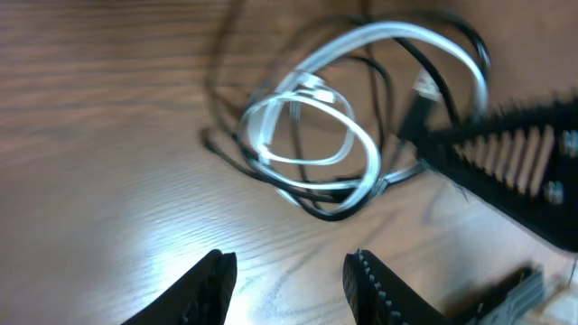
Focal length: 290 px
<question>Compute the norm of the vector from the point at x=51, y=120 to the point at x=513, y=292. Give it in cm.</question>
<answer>64.1cm</answer>
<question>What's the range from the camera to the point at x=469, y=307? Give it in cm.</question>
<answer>45.7cm</answer>
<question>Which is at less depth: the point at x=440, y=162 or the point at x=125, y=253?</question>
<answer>the point at x=440, y=162</answer>
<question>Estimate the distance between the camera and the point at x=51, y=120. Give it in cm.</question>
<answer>22.4cm</answer>
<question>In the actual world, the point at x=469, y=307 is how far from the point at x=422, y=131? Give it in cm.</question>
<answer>43.7cm</answer>
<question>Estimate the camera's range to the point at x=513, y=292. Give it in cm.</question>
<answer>46.6cm</answer>
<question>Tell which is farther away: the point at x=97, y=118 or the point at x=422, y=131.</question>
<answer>the point at x=97, y=118</answer>
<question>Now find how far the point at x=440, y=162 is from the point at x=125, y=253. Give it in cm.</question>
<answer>25.7cm</answer>
